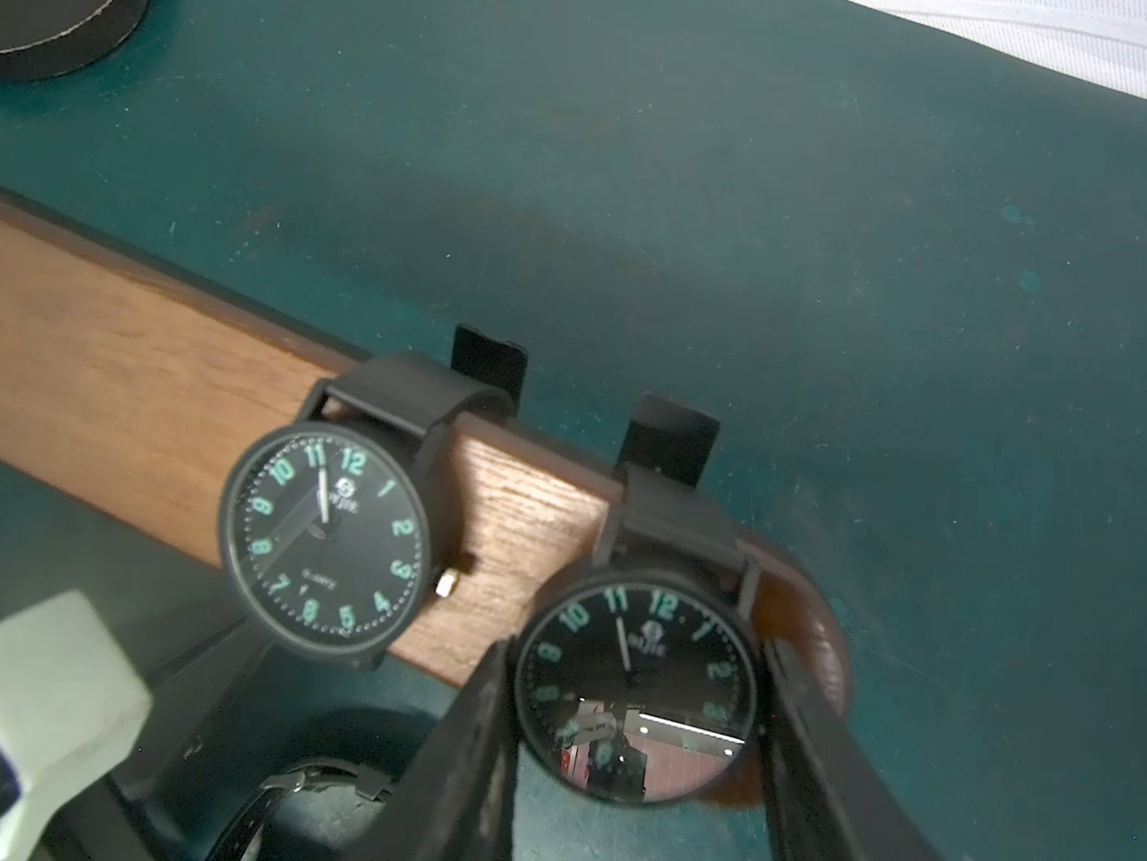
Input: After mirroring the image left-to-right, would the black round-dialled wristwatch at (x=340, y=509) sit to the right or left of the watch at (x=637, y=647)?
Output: right
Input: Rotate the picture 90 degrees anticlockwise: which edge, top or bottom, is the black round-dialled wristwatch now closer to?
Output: bottom
